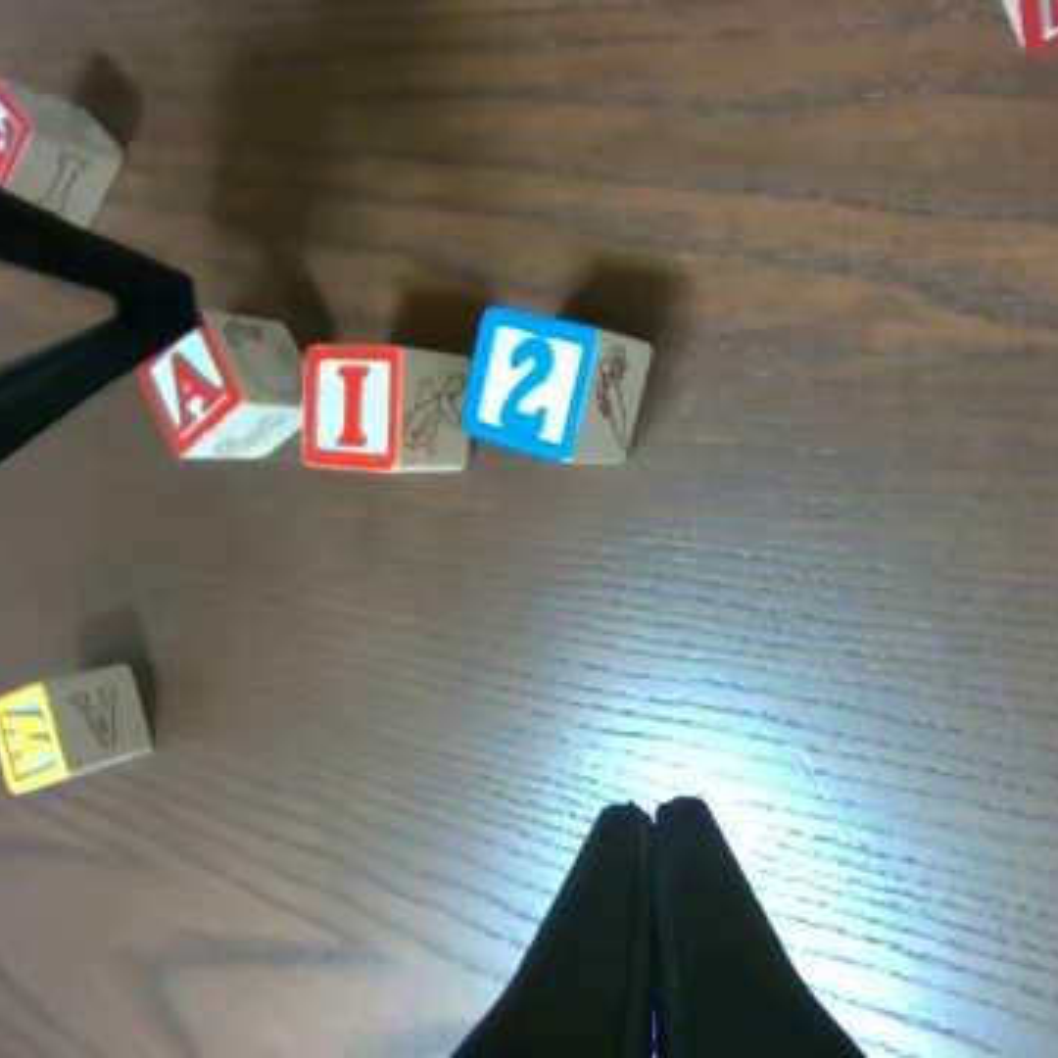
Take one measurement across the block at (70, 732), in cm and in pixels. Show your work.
Actual size ~ 2.9 cm
Opposite edges: (53, 680), (84, 772)
Size in the image = sqrt((84 - 53)**2 + (772 - 680)**2) = 97 px
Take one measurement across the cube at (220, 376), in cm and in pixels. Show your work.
Actual size ~ 3.9 cm
Opposite edges: (220, 312), (220, 459)
Size in the image = 459 - 312 = 147 px
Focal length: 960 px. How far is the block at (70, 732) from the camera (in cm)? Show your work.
Depth = focal length * actual size / size in the image = 960 * 2.9 / 97 = 28.7 cm
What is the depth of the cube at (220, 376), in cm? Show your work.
Depth = focal length * actual size / size in the image = 960 * 3.9 / 147 = 25.5 cm
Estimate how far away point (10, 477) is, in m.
0.331
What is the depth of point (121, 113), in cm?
29.8
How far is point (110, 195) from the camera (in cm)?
30.1
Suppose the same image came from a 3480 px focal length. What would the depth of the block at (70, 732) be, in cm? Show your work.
Depth = focal length * actual size / size in the image = 3480 * 2.9 / 97 = 104.0 cm
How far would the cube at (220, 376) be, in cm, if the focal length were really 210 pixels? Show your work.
Depth = focal length * actual size / size in the image = 210 * 3.9 / 147 = 5.6 cm
